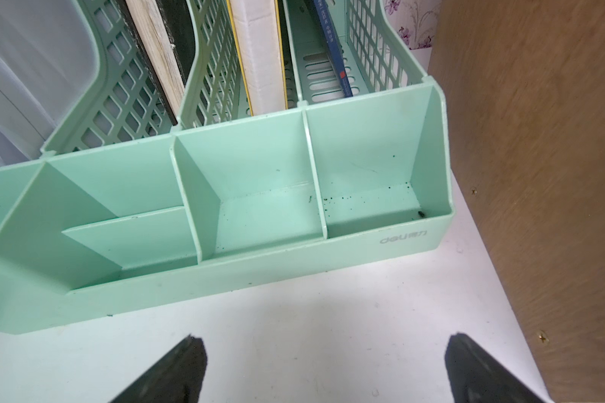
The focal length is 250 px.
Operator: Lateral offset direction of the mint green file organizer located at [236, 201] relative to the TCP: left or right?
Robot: left
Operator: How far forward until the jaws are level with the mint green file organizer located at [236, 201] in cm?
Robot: 11.7 cm
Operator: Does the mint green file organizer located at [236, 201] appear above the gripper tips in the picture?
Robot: yes
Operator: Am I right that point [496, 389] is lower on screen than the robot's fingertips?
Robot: yes
